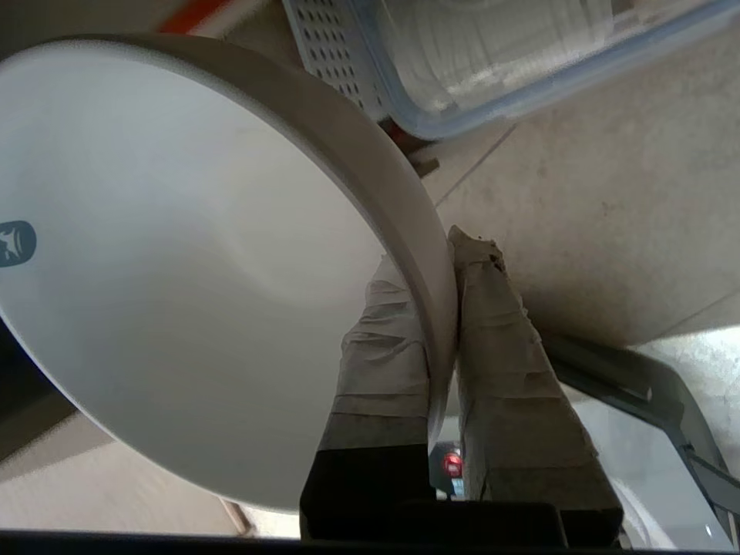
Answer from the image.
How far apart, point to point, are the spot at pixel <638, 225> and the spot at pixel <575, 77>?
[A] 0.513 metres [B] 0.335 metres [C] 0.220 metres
B

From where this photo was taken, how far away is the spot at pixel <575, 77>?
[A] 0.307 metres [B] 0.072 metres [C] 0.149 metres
A

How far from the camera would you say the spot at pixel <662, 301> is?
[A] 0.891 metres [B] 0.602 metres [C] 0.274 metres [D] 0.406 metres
B

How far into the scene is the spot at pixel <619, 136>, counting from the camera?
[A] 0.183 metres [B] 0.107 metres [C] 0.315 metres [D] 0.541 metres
D

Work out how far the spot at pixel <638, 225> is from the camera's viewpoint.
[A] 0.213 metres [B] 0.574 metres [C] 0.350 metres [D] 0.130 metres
B

